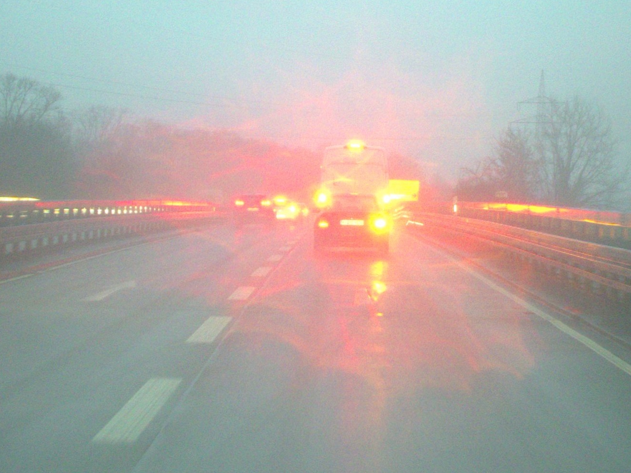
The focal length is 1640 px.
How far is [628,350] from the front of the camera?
15.1m

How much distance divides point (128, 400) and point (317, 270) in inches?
954

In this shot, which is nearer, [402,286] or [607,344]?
[607,344]

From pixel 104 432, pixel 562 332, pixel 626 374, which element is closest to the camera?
pixel 104 432

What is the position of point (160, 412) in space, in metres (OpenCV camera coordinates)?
(-1.04, 1.18, 11.09)

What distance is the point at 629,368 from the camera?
1396 cm

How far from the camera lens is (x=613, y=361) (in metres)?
14.6

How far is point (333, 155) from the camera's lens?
45412 millimetres

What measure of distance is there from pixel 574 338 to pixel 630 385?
4038 mm

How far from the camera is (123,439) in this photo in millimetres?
9824

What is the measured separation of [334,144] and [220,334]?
94.0 ft

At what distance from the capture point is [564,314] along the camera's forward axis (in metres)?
19.5

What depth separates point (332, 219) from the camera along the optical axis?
116 ft

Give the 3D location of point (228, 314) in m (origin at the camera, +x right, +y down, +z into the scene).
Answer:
(-1.00, 0.89, 18.88)

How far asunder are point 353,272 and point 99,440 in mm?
25648

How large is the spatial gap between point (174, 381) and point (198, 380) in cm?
26

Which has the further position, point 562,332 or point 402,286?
point 402,286

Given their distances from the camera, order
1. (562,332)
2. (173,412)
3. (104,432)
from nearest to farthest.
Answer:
(104,432)
(173,412)
(562,332)

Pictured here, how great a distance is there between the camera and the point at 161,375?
12.6 metres

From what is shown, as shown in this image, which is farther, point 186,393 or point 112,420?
point 186,393

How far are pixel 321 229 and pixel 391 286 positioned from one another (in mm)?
1941

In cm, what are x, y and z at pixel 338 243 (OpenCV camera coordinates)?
(50, 15, 3545)

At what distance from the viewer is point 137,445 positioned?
9776 millimetres
